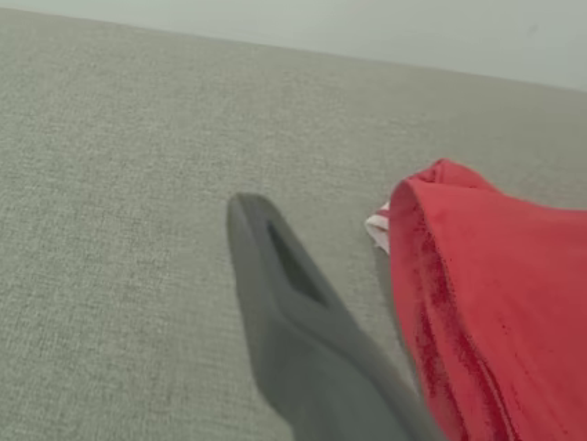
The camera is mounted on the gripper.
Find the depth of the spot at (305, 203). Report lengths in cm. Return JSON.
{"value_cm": 31.3}
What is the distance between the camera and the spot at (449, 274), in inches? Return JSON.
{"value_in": 9.9}
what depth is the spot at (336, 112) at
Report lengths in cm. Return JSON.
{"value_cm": 39.9}
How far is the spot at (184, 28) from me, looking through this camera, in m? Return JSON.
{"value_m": 0.653}
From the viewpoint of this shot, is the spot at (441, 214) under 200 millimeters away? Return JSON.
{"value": false}
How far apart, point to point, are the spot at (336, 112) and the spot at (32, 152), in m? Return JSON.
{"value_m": 0.177}
